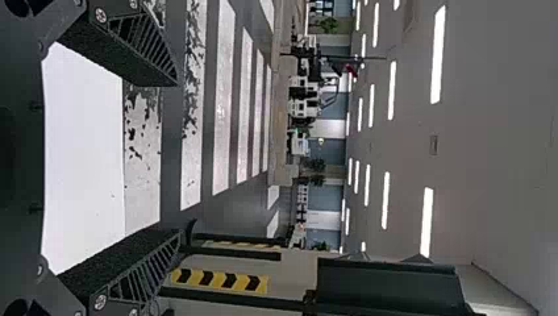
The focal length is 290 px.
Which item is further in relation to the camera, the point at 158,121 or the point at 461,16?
the point at 461,16

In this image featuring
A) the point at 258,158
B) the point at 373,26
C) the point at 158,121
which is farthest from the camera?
the point at 373,26

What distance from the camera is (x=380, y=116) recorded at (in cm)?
710.8

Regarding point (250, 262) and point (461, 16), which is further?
point (461, 16)

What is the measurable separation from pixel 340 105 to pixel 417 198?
31.038ft

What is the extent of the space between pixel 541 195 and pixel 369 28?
8697 mm

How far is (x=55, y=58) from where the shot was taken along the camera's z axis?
16.68 inches

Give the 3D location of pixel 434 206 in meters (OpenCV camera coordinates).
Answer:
(1.973, 0.643, 3.706)

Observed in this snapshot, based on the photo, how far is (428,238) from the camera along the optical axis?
12.555 feet

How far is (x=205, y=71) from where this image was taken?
2808 mm

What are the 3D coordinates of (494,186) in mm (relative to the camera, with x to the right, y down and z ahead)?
(1849, 260, 2487)

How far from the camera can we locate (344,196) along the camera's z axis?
1350.7cm

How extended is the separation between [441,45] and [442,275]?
3.332m

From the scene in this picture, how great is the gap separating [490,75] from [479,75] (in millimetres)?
194

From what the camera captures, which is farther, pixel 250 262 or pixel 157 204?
pixel 250 262

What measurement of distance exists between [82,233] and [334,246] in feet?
46.236

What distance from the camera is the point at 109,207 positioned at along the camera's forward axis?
1.797 feet

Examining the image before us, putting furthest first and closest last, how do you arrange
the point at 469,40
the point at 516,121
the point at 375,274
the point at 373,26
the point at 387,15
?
the point at 373,26 → the point at 387,15 → the point at 469,40 → the point at 516,121 → the point at 375,274

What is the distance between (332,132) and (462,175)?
34.420ft

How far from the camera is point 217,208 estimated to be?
11.000 ft

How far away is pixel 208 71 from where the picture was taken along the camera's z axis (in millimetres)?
2883

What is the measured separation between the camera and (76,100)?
0.463 meters

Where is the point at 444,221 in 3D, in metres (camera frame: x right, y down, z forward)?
(1.920, 0.779, 3.396)
